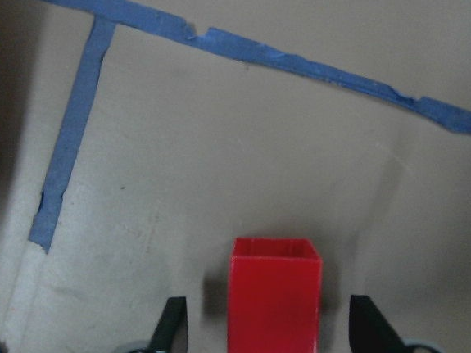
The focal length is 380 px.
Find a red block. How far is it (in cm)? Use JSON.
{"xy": [274, 283], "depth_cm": 12.7}
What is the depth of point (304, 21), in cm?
15.2
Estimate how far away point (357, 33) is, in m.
0.151
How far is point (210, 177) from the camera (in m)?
0.157
